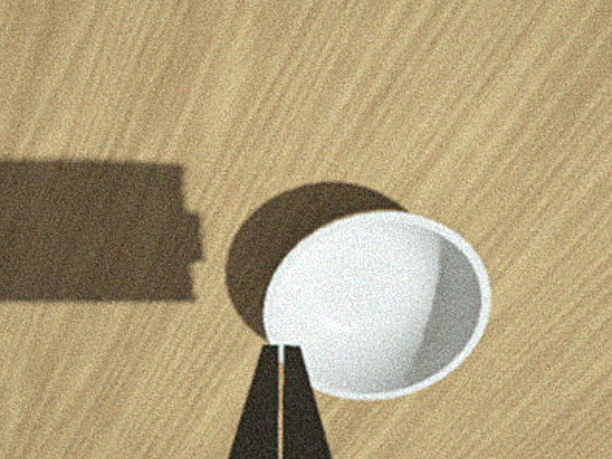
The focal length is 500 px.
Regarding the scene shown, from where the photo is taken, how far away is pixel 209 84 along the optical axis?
0.16m

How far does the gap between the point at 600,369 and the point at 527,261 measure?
0.07 metres

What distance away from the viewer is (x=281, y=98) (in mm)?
167

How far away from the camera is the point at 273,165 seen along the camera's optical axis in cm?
17.7

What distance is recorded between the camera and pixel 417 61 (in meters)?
0.16

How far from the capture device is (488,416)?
9.35 inches

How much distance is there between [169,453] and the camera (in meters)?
0.24

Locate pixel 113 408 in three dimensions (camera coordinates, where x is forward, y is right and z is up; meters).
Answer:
(0.225, -0.086, -0.080)

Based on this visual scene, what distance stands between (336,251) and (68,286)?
0.349ft

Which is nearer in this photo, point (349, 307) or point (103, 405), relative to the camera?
point (349, 307)

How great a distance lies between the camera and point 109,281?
195 mm

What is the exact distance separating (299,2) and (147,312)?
0.13m

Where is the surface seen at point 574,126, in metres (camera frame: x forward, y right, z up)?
(0.177, 0.093, 0.036)

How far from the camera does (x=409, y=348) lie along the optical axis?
7.95 inches
